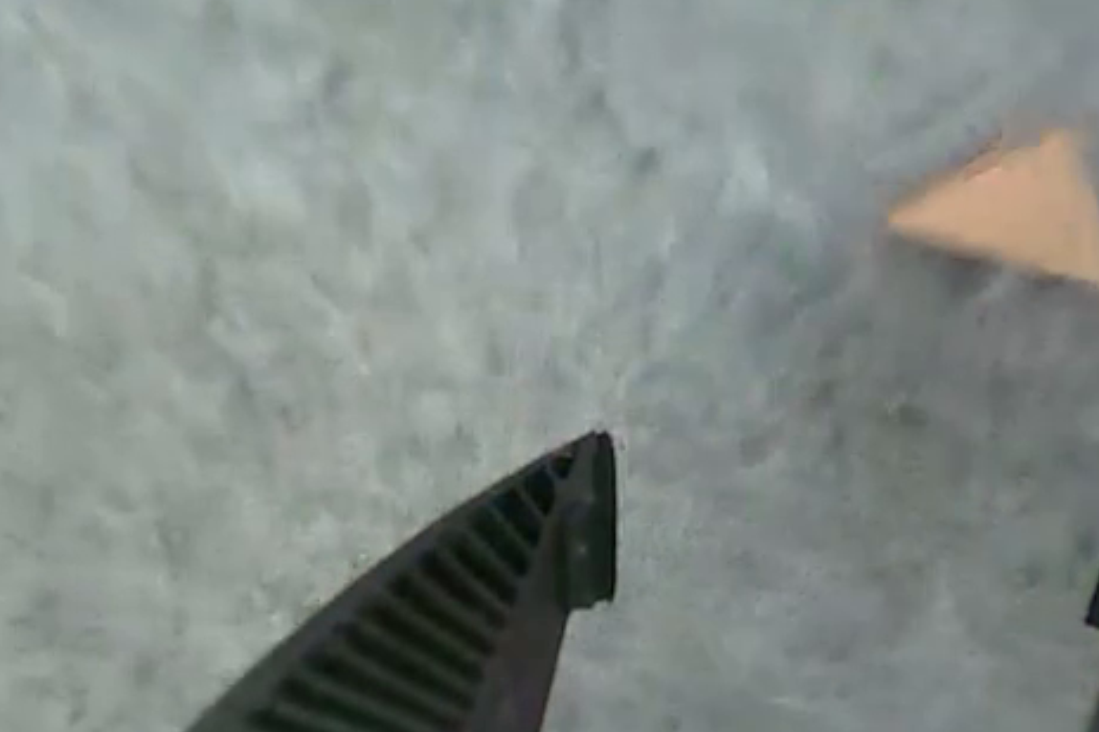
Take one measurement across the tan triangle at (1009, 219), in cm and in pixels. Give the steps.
Real size ≈ 2.1 cm
Edge pixels: (1000, 262), (1027, 144)
Size in the image = √((1027 − 1000)² + (262 − 144)²) = 121 px
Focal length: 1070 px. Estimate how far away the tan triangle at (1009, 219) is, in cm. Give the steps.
Distance = focal length × real size / size in the image = 1070 × 2.1 / 121 = 18.6 cm
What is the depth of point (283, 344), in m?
0.179
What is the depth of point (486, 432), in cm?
18.5
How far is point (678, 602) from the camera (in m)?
0.191
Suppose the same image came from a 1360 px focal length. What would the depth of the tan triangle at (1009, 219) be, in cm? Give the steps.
Distance = focal length × real size / size in the image = 1360 × 2.1 / 121 = 23.6 cm
